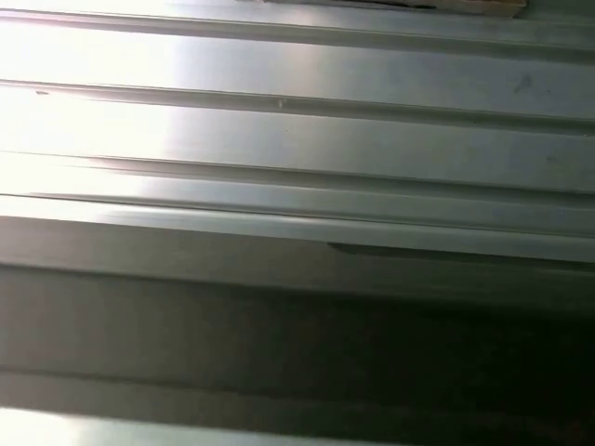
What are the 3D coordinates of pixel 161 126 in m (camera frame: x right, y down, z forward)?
(-0.077, -0.057, 0.208)

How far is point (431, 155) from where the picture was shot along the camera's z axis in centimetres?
20.8

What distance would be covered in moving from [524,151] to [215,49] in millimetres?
183

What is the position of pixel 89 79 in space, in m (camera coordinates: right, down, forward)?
(-0.117, -0.083, 0.204)

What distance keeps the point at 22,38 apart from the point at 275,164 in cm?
15.4

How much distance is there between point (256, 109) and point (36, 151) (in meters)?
0.13

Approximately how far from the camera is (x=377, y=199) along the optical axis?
0.697ft

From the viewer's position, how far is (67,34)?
0.657ft

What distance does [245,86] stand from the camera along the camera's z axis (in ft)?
0.67

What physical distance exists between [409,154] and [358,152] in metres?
0.03

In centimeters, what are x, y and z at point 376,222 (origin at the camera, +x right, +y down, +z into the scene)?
(4.6, -0.3, 21.3)

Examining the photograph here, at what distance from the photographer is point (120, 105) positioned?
207 millimetres

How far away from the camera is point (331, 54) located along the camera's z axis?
0.668 ft

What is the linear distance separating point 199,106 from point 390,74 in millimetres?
108

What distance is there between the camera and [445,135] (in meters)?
0.21

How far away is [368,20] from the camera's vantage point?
0.20m

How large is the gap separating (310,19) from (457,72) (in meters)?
0.09

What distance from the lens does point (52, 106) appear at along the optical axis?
20.6 centimetres
